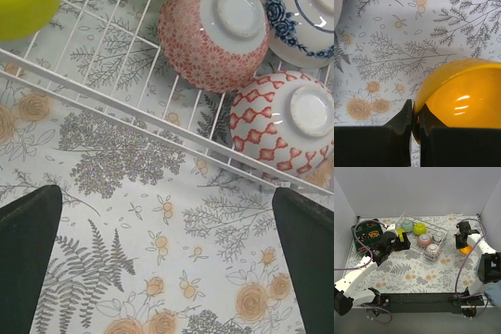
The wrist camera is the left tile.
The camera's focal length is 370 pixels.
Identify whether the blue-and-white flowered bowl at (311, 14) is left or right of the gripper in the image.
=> right
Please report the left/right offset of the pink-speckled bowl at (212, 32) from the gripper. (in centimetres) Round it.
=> right 4 centimetres
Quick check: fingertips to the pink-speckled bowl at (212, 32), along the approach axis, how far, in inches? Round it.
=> 8 inches
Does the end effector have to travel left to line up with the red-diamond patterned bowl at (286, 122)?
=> nope
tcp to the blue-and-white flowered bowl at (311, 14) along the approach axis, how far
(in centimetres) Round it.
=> 25 centimetres
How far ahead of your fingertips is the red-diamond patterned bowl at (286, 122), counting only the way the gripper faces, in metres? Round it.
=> 0.15 metres
